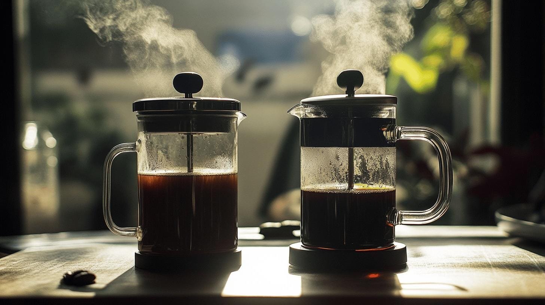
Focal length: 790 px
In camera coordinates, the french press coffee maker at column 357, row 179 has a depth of 0.85 metres.
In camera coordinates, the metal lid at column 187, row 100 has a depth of 0.82 metres.
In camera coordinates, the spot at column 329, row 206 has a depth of 0.82 metres.
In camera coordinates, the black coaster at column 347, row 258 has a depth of 0.82 metres.
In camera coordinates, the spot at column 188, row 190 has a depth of 0.82 metres.
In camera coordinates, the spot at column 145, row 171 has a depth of 0.85 metres.
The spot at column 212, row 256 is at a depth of 0.82 metres.
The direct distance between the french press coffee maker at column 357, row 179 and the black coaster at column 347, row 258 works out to 0.09 metres.
